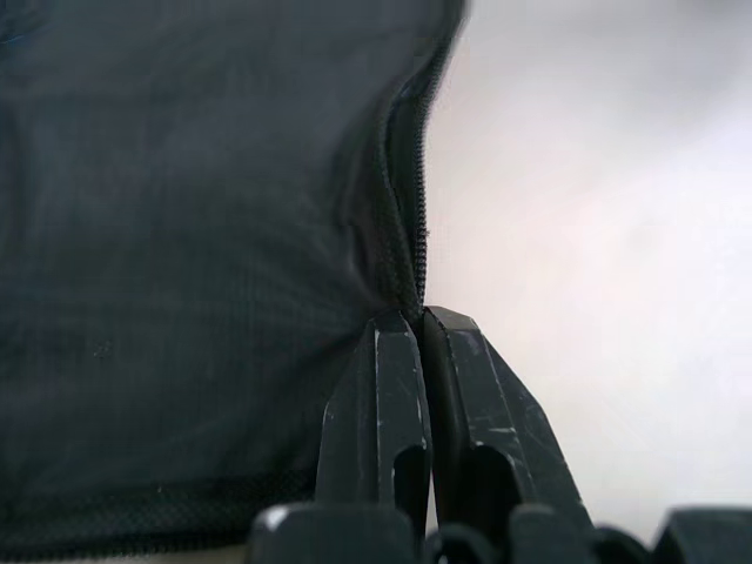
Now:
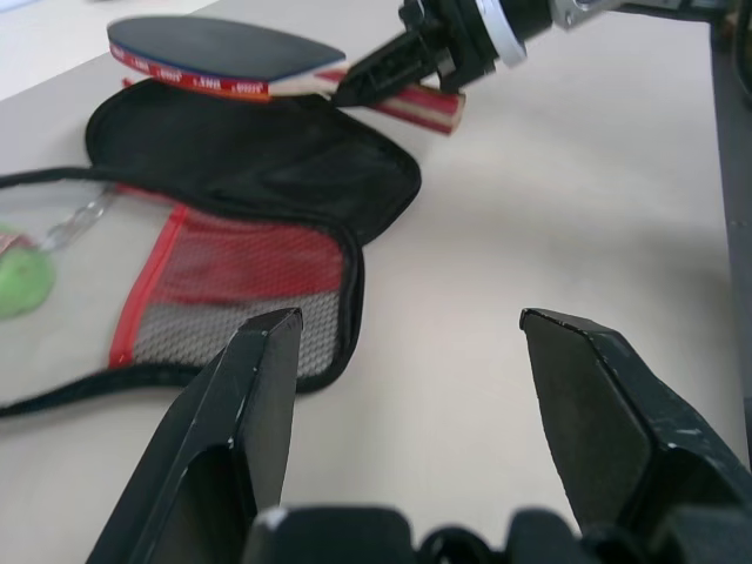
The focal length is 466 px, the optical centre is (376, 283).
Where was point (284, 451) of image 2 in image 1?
on the gripper
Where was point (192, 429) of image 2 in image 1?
on the gripper
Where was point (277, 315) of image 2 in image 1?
on the gripper
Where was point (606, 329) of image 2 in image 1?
on the gripper
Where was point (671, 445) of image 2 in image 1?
on the gripper
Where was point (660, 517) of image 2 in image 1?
on the gripper
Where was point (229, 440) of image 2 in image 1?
on the gripper
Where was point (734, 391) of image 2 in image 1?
out of view
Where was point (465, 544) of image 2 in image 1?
on the gripper
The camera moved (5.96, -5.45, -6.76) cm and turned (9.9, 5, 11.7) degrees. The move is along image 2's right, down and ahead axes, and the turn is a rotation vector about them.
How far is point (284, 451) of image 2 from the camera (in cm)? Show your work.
Match in image 1: it moves with the camera, so can't triangulate
Estimated depth: about 8.0 cm
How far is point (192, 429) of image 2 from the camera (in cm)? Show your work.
Match in image 1: it moves with the camera, so can't triangulate
Estimated depth: about 6.2 cm
